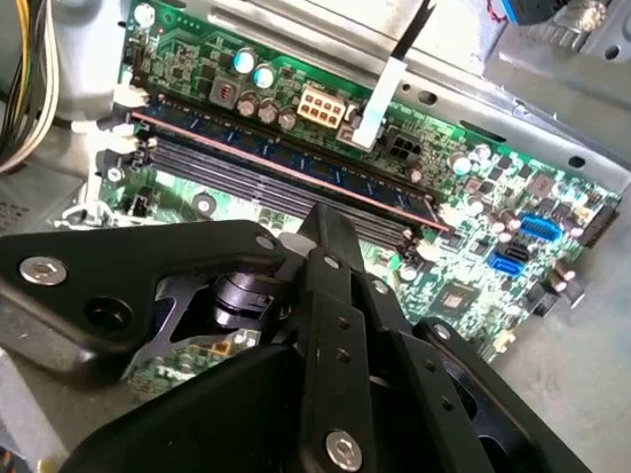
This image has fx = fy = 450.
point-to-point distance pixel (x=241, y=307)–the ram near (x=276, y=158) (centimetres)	9.2
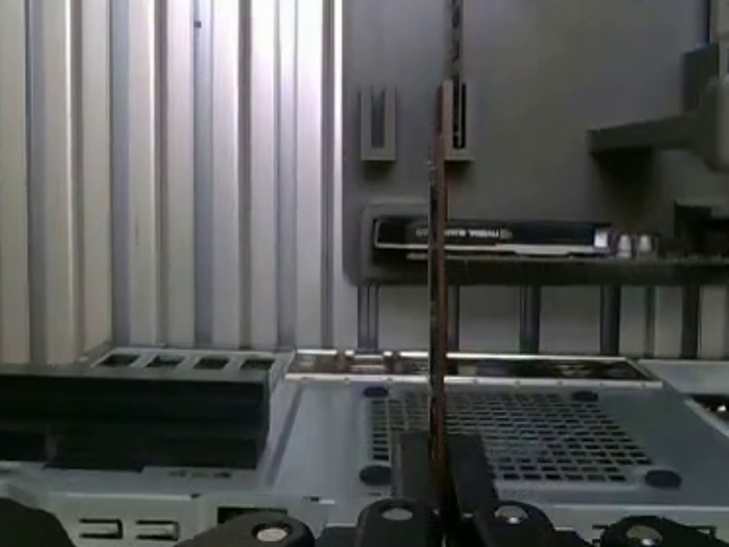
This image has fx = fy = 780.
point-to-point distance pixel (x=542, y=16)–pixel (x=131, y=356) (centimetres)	24.3
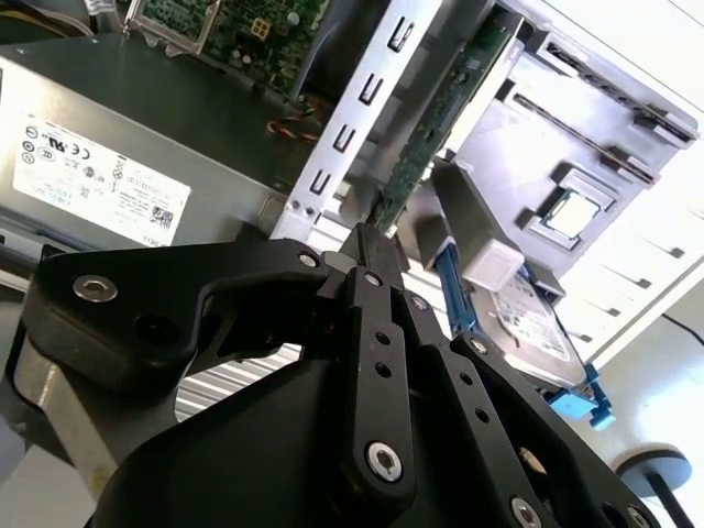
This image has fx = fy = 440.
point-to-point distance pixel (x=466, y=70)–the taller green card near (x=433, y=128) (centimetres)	4.0
